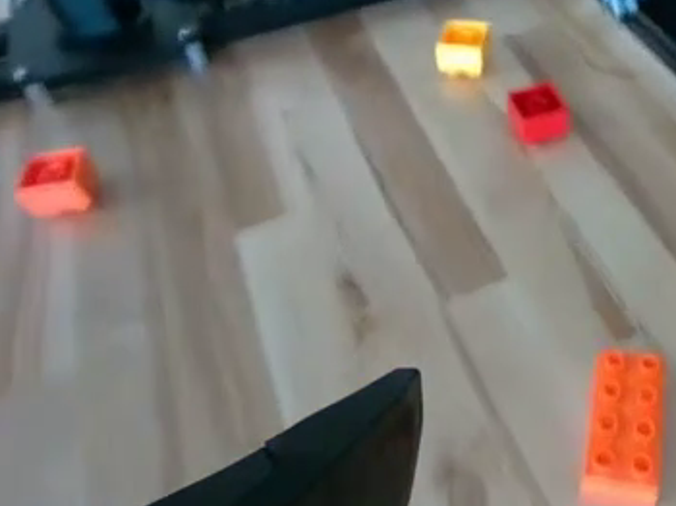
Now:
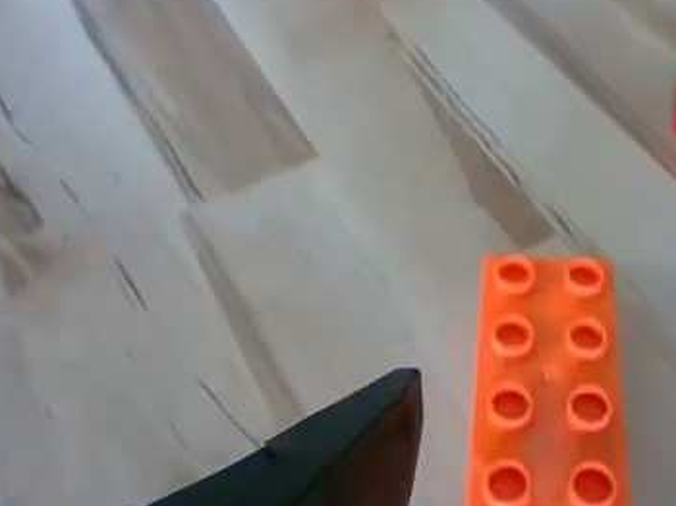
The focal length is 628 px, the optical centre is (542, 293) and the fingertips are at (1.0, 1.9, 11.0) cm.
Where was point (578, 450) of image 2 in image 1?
[636, 448]
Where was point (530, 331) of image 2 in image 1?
[618, 389]
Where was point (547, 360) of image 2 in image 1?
[626, 404]
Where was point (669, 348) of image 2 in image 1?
out of view
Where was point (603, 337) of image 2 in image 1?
[654, 395]
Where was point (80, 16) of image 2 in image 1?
[373, 176]
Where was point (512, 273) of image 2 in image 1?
[612, 360]
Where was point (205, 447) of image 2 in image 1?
[461, 436]
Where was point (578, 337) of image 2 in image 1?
[642, 394]
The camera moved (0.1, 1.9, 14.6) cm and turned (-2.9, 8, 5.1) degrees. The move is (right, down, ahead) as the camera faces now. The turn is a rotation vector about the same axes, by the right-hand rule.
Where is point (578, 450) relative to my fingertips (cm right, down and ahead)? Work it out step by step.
Match in image 1: (636, 448)
Lens distortion: small
Corrected for the turn = (636, 448) rotated by (2.9, -8, -5.1) degrees = (559, 408)
Disparity in y = 408 - 450 = -42 px
Pixels from centre = 408 - 293 = 115 px
Depth = (focal length × move down - pixels from centre × move ahead) / disparity = (628 × 1.9 - 115 × 14.6) / (-42) = (1193.2 - 1679) / (-42) = -485.8 / (-42) = 11.6 cm
Right of the camera = (x - centre x) × depth / focal length = (578 - 542) × 11.6 / 628 = 0.7 cm
Down from the camera = (y - centre y) × depth / focal length = (450 - 293) × 11.6 / 628 = 2.9 cm
From the fingertips = (right, down, depth) - fingertips = (0.7, 2.9, 11.6) - (1.0, 1.9, 11.0) = (-0.3, 1.0, 0.6) cm
Between the fingers? maybe
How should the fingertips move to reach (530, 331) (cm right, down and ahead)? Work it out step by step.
Match in image 1: (618, 389)
Lens distortion: small, but the point shifts too little to triangulate reliably
Depth ≈ 13.4 cm
Right of the camera = (x - centre x) × depth / focal length = (530 - 542) × 13.4 / 628 = -0.3 cm
Down from the camera = (y - centre y) × depth / focal length = (331 - 293) × 13.4 / 628 = 0.8 cm
From the fingertips = (right, down, depth) - fingertips = (-0.3, 0.8, 13.4) - (1.0, 1.9, 11.0) = (-1.3, -1.1, 2.4) cm
Between the fingers? no
